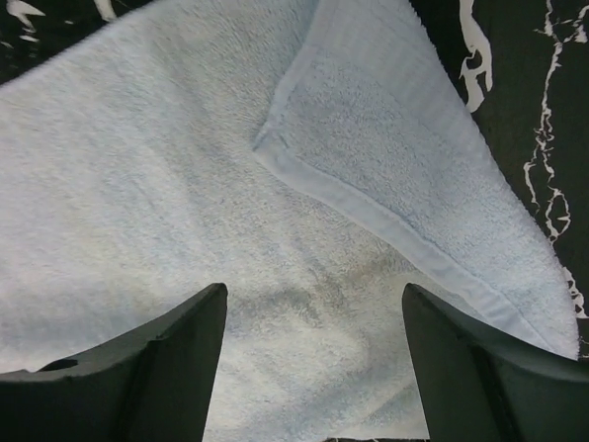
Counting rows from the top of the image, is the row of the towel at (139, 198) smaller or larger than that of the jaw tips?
Smaller.

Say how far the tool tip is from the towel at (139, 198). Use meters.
0.115 m.

